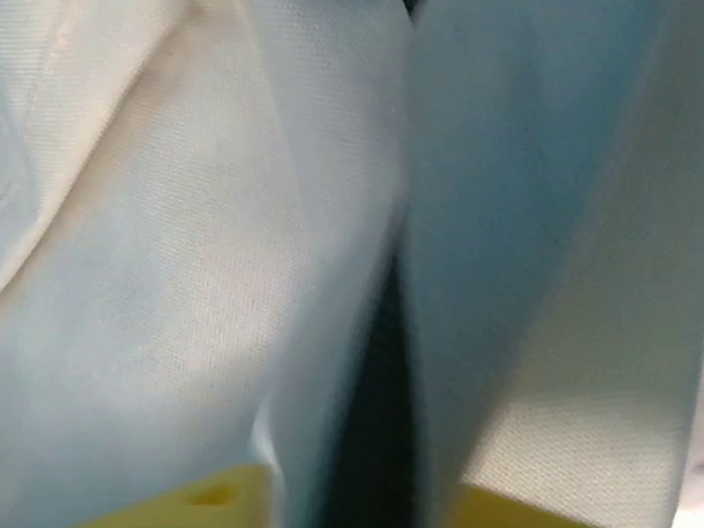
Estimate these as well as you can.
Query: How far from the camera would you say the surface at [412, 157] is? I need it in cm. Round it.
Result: 12
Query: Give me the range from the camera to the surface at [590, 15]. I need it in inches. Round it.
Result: 4
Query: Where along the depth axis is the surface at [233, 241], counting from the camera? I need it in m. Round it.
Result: 0.15
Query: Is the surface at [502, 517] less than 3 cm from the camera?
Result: No
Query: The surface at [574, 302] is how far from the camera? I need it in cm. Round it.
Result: 11
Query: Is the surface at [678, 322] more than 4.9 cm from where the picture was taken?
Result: Yes
